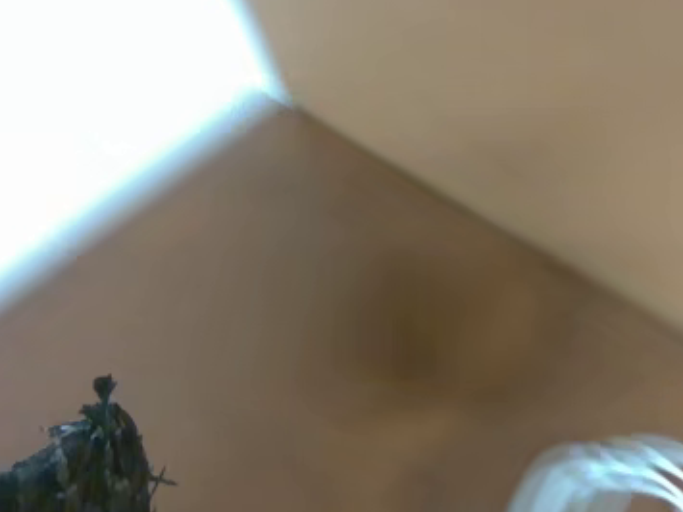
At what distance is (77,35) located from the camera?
1.487ft

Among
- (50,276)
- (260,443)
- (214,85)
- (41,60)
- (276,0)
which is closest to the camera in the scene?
(260,443)

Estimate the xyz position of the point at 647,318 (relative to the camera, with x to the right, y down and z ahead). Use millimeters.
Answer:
(174, 36, 335)

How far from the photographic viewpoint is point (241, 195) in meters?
0.485

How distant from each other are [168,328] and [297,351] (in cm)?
9.4

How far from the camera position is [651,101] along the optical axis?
0.757 feet

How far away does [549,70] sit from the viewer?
26.3 cm

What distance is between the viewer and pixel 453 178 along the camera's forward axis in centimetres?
39.8

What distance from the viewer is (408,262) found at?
40.7cm

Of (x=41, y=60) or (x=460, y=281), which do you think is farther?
(x=41, y=60)

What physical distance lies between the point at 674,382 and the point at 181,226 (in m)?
0.350

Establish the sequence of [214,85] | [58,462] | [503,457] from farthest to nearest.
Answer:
[214,85] → [503,457] → [58,462]

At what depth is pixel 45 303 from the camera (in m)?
0.476

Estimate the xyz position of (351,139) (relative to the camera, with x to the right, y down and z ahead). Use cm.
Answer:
(0.9, -8.9, 47.8)

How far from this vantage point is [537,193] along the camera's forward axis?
1.109ft

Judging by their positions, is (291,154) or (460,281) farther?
(291,154)

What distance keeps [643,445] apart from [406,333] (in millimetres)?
145

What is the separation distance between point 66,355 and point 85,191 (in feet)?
0.455

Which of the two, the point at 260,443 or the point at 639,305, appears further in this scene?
the point at 260,443

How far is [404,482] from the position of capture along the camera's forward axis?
0.329m

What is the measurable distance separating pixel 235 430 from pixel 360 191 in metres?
0.182

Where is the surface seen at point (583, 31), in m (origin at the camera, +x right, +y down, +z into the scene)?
(0.096, -0.089, 0.232)

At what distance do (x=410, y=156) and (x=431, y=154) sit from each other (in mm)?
28
